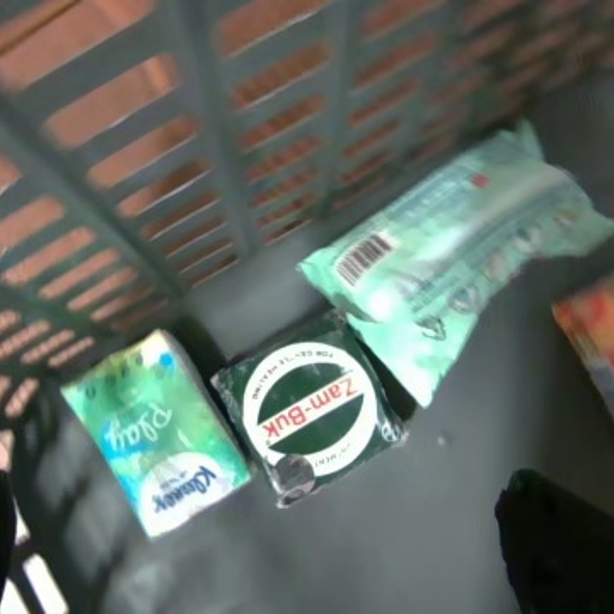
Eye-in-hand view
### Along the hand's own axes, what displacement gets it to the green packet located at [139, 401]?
left: 0.046 metres; down: 0.064 metres; forward: 0.120 metres

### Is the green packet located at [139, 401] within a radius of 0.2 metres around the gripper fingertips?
yes

